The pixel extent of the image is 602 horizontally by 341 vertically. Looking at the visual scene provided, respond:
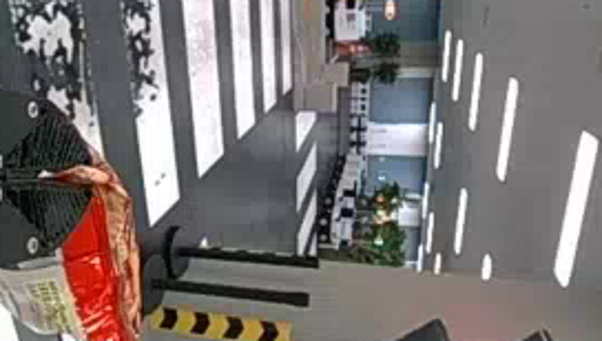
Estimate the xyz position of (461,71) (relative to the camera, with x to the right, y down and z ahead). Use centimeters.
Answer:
(304.0, -189.4, 967.9)

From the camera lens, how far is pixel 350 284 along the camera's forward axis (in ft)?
9.62

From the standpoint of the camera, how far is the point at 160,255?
259.2cm

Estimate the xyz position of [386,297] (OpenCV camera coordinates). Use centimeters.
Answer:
(47.8, 73.2, 282.0)

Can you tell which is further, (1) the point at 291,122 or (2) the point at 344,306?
(1) the point at 291,122

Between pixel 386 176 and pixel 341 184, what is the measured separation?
4344 mm

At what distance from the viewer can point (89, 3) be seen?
192.0 centimetres

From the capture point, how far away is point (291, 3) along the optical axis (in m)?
6.03

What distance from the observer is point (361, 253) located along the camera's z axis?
10.00m

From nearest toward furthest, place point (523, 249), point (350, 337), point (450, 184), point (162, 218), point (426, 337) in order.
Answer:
point (426, 337) < point (350, 337) < point (162, 218) < point (523, 249) < point (450, 184)

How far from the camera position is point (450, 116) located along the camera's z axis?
10856mm

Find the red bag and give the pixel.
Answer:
[105,297]

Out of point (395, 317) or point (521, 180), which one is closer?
point (395, 317)

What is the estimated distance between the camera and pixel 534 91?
5.23 meters

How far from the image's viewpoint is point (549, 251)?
450.1 cm

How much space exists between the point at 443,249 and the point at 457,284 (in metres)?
7.75

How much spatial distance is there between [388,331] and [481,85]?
6.31m

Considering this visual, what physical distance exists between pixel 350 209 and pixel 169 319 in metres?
7.66
